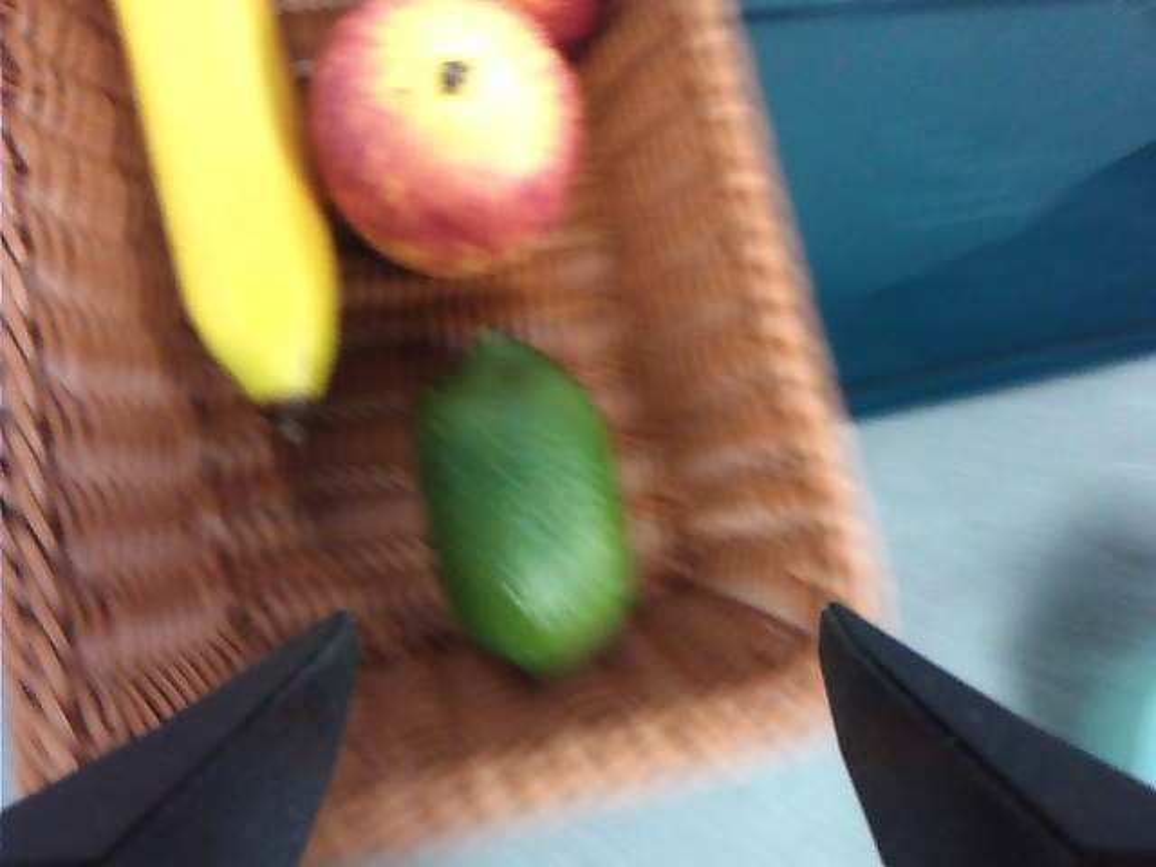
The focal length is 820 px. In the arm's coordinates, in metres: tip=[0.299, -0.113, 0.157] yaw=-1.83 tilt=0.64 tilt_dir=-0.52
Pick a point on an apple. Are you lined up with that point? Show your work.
Apple: at (447, 129)
Where the gripper would land if lowered straight down: (535, 640)
Offset right in the image ≈ -0.026 m
Offset up in the image ≈ 0.119 m
Image right, in the arm's axes = (cos(yaw), sin(yaw)) = (cos(-1.83), sin(-1.83)) = (-0.256, -0.967)
Image up, in the arm's axes = (-sin(yaw), cos(yaw)) = (0.967, -0.256)
Move = offset right * image right + offset up * image up = -0.026 * (-0.256, -0.967) + 0.119 * (0.967, -0.256) = (0.122, -0.005) m
Target = tip + move = (0.299, -0.113) + (0.122, -0.005) = (0.421, -0.118) m
Distance to move = sqrt(0.122^2 + (-0.005)^2) = 0.122 m
Lined up (within 0.02 m)? 0.122 >= 0.02, so no
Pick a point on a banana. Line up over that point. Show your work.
Banana: at (232, 190)
Where the gripper would land if lowered straight down: (535, 640)
Offset right in the image ≈ -0.079 m
Offset up in the image ≈ 0.109 m
Image right, in the arm's axes = (cos(yaw), sin(yaw)) = (cos(-1.83), sin(-1.83)) = (-0.256, -0.967)
Image up, in the arm's axes = (-sin(yaw), cos(yaw)) = (0.967, -0.256)
Move = offset right * image right + offset up * image up = -0.079 * (-0.256, -0.967) + 0.109 * (0.967, -0.256) = (0.126, 0.048) m
Target = tip + move = (0.299, -0.113) + (0.126, 0.048) = (0.425, -0.065) m
Distance to move = sqrt(0.126^2 + 0.048^2) = 0.135 m
Lined up already (within 0.02 m)? 0.135 >= 0.02, so no
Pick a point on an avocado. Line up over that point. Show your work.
Avocado: at (526, 504)
Where the gripper would land if lowered straight down: (535, 640)
Offset right in the image ≈ -0.003 m
Offset up in the image ≈ 0.032 m
Image right, in the arm's axes = (cos(yaw), sin(yaw)) = (cos(-1.83), sin(-1.83)) = (-0.256, -0.967)
Image up, in the arm's axes = (-sin(yaw), cos(yaw)) = (0.967, -0.256)
Move = offset right * image right + offset up * image up = -0.003 * (-0.256, -0.967) + 0.032 * (0.967, -0.256) = (0.032, -0.005) m
Target = tip + move = (0.299, -0.113) + (0.032, -0.005) = (0.331, -0.118) m
Distance to move = sqrt(0.032^2 + (-0.005)^2) = 0.032 m
Lined up already (within 0.02 m)? 0.032 >= 0.02, so no
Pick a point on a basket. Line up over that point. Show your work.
Basket: at (723, 454)
Where the gripper would land if lowered straight down: (535, 640)
Offset right in the image ≈ 0.056 m
Offset up in the image ≈ 0.053 m
Image right, in the arm's axes = (cos(yaw), sin(yaw)) = (cos(-1.83), sin(-1.83)) = (-0.256, -0.967)
Image up, in the arm's axes = (-sin(yaw), cos(yaw)) = (0.967, -0.256)
Move = offset right * image right + offset up * image up = 0.056 * (-0.256, -0.967) + 0.053 * (0.967, -0.256) = (0.037, -0.068) m
Target = tip + move = (0.299, -0.113) + (0.037, -0.068) = (0.336, -0.181) m
Distance to move = sqrt(0.037^2 + (-0.068)^2) = 0.077 m
Lined up already (within 0.02 m)? 0.077 >= 0.02, so no
